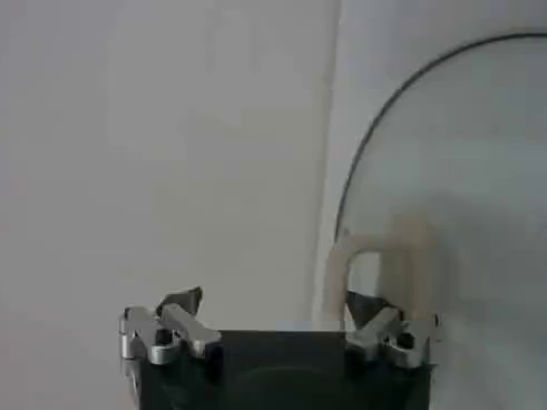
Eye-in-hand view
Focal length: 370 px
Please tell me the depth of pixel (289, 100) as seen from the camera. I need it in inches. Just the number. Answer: 14.4
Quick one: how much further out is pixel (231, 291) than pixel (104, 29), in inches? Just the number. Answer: 3.3
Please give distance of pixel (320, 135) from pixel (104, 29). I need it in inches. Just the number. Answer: 8.8
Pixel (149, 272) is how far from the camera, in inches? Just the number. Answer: 14.6
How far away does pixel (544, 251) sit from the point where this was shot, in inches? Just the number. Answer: 6.0
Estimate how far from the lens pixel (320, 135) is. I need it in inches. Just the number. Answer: 15.0
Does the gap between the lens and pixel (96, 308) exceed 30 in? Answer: no
